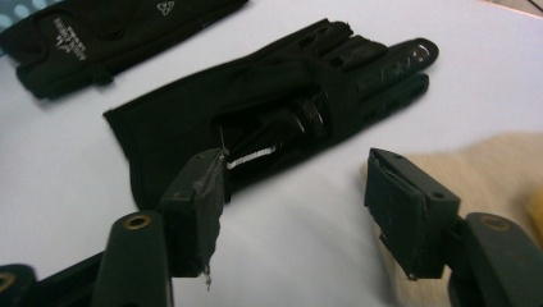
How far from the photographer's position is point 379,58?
0.19 metres

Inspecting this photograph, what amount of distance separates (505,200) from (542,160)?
0.04 metres

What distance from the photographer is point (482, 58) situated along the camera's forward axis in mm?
209

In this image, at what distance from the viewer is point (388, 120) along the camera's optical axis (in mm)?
183

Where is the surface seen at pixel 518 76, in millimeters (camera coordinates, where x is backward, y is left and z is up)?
(-199, -177, 55)

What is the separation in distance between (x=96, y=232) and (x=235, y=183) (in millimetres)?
82

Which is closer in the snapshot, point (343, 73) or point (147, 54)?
point (343, 73)

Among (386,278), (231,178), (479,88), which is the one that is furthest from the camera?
(479,88)

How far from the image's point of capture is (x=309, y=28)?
213 mm

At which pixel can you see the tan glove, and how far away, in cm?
(486, 166), 15.7 cm

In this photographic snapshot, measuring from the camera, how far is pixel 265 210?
155mm

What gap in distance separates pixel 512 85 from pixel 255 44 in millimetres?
190

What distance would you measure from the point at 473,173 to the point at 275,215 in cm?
11.4

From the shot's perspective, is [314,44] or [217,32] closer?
[314,44]

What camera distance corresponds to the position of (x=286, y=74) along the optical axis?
0.17 meters

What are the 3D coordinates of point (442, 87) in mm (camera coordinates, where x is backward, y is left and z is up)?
(-195, -121, 46)

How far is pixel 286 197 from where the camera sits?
0.16 metres

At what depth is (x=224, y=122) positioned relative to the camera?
0.561ft
